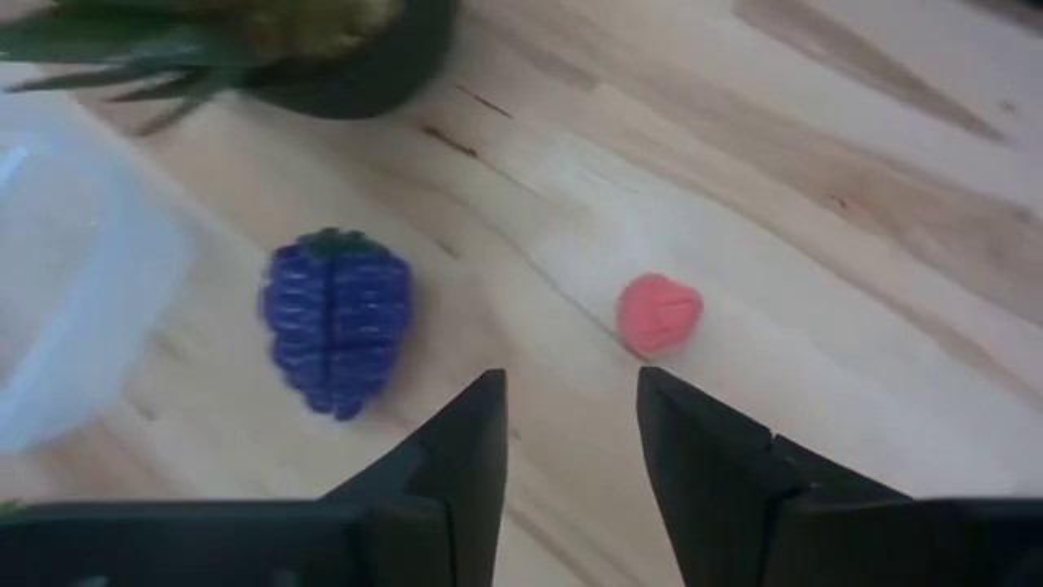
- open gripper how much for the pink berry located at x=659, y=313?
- My estimate is 2.7 centimetres.
